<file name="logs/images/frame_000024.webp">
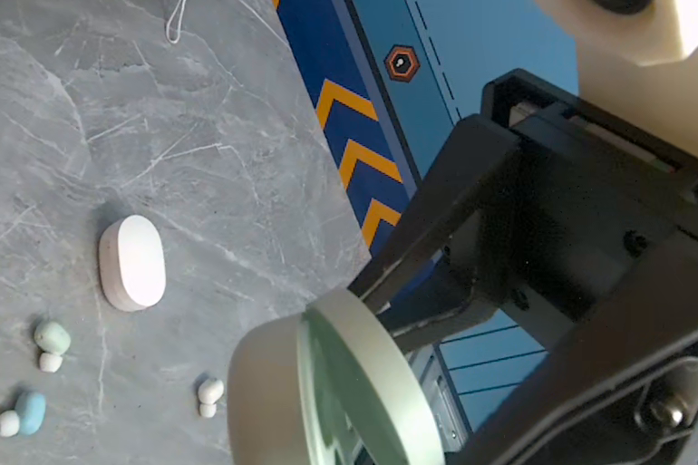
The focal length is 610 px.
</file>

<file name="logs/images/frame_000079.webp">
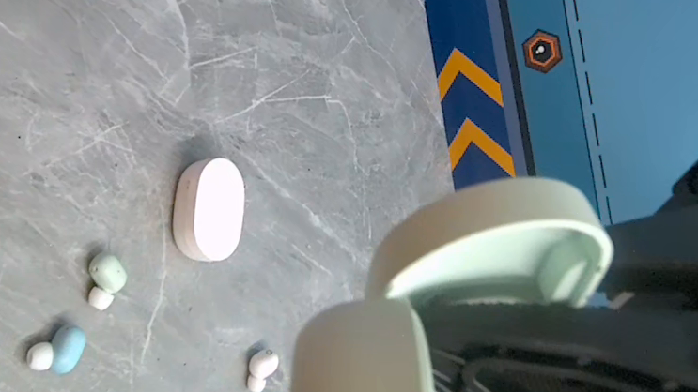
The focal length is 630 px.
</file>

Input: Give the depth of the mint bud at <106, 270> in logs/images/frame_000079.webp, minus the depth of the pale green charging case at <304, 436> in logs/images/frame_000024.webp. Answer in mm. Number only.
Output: 220
